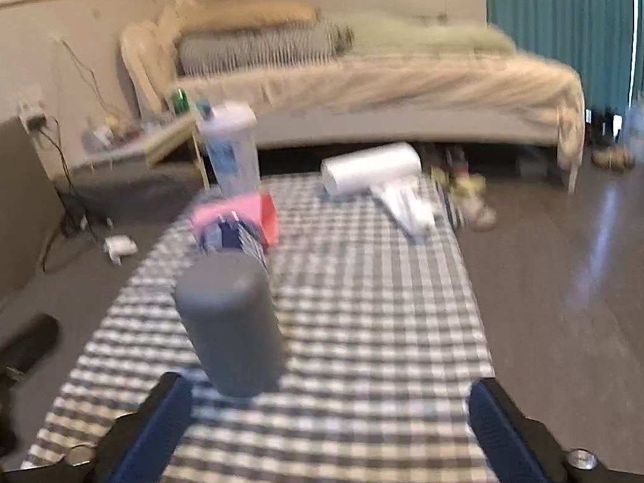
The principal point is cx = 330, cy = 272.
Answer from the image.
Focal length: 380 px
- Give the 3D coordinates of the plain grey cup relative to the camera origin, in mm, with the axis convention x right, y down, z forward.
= -69, 19, 239
